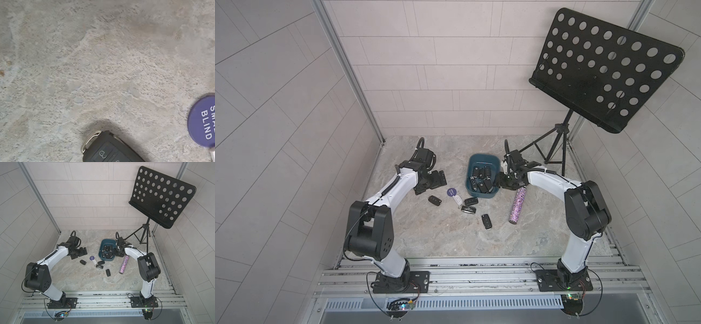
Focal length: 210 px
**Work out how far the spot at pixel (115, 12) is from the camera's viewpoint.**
The spot at pixel (115, 12) sits about 6.8 in away.

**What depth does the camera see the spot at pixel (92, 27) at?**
Looks like 6.9 in.

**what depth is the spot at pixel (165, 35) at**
Around 6.8 in.

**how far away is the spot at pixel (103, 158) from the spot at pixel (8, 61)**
They're about 3.8 in apart.

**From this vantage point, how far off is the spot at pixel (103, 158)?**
The camera is 6.8 in from the spot at pixel (103, 158).

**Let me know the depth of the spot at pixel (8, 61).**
I'd say 7.0 in.

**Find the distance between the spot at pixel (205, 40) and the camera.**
It's roughly 6.8 in from the lens.

